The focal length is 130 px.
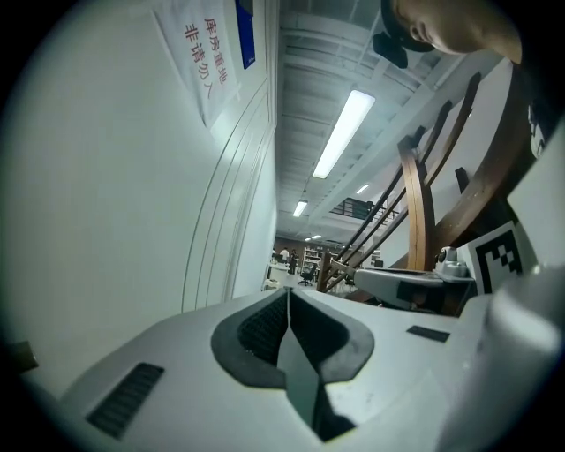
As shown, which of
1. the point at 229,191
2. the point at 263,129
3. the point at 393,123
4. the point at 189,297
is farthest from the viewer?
the point at 393,123

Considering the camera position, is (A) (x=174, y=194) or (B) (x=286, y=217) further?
(B) (x=286, y=217)

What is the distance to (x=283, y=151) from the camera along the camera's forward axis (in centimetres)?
182.0

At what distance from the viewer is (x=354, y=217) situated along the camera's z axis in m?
3.359

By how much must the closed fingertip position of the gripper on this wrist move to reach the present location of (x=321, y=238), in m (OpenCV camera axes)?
(1.122, 0.414, 3.965)

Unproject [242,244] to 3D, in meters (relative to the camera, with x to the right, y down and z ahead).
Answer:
(-0.240, 0.113, 0.716)

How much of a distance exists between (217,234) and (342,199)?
2.567m

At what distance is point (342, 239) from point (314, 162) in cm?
289.8

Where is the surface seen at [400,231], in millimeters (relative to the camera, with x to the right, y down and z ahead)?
(2407, 166, 2296)

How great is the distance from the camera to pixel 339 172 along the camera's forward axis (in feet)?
6.819

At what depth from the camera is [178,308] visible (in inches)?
10.54

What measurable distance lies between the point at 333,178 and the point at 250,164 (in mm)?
1990

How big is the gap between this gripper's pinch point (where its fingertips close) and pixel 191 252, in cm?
34.5

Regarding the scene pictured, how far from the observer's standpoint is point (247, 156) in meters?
0.609

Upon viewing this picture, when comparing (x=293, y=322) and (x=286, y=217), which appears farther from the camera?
(x=286, y=217)

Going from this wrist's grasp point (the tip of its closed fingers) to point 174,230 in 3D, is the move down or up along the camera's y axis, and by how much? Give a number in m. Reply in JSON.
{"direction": "up", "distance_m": 0.038}

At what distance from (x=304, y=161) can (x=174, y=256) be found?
2.098 m

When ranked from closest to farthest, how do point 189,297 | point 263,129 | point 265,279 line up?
point 189,297 < point 263,129 < point 265,279

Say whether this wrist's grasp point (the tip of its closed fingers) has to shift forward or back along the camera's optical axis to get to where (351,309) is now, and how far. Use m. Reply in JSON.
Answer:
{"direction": "back", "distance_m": 0.043}

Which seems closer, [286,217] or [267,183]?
[267,183]

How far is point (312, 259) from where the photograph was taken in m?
4.385

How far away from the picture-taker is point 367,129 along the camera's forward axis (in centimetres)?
117.2

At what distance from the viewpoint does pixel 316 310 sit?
0.073m

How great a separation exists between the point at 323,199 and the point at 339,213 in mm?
693

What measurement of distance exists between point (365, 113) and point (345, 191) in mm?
1592

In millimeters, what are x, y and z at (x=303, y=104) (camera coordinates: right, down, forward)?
(176, -1200, 1070)

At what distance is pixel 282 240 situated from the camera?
4.756 meters
